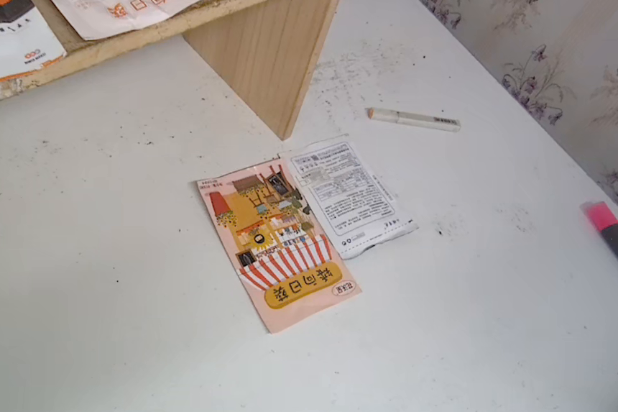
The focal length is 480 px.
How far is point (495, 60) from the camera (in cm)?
82.6
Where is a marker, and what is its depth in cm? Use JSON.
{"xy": [603, 220], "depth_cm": 62.1}
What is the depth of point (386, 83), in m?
0.680
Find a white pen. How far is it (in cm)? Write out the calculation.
Location: (388, 115)
Edge pixels: (367, 112), (460, 126)
Size in the image = sqrt((460 - 367)**2 + (126 - 112)**2) = 94 px
Physical size ~ 13.3 cm
Depth = focal length * physical size / size in the image = 480 * 13.3 / 94 = 67.9 cm
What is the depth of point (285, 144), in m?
0.583
